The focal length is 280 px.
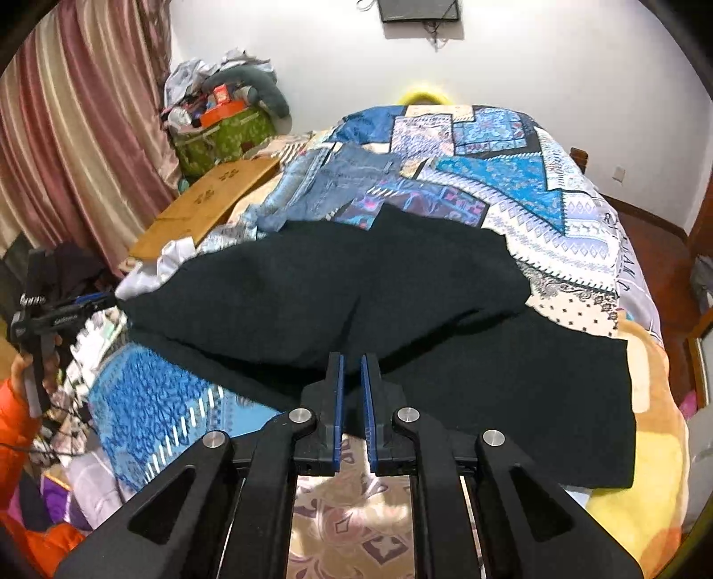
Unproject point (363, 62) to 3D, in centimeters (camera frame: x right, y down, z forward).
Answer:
(8.4, -127.8, 110.8)

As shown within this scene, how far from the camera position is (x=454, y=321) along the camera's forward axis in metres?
0.205

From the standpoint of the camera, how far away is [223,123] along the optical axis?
120.8 centimetres

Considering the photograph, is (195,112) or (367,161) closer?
(367,161)

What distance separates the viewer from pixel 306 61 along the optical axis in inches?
46.13

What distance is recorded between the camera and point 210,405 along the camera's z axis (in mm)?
163

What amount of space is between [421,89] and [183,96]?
1.550 meters

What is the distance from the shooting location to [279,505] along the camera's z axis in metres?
0.046

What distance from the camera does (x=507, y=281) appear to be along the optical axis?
229mm

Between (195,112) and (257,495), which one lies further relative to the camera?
(195,112)

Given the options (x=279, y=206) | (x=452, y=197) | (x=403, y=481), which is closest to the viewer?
(x=403, y=481)

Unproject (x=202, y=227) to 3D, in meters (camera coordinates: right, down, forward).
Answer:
(-0.371, -0.172, 0.615)

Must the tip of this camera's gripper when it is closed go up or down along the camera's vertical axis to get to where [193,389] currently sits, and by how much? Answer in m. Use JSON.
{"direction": "down", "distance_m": 0.033}

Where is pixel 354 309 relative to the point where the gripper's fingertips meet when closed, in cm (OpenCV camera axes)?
(0.3, -2.6, 8.4)

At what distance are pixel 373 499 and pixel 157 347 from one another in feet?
0.727

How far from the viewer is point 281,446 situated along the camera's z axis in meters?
0.064

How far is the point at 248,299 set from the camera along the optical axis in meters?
0.229

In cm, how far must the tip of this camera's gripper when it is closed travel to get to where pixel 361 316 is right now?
8.3

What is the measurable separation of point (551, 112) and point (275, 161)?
1.435 metres

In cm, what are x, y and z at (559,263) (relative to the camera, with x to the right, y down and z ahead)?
(30.1, -4.6, 30.6)

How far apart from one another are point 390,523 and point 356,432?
0.191 ft

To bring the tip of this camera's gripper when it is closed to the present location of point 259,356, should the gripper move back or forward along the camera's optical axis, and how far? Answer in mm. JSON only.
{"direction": "forward", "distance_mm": 61}

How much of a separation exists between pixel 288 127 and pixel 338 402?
1940mm

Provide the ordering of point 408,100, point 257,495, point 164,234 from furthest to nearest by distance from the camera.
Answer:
1. point 408,100
2. point 164,234
3. point 257,495

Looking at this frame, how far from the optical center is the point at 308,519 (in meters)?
0.109

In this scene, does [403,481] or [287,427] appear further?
[403,481]

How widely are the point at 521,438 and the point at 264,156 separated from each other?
111.1 centimetres
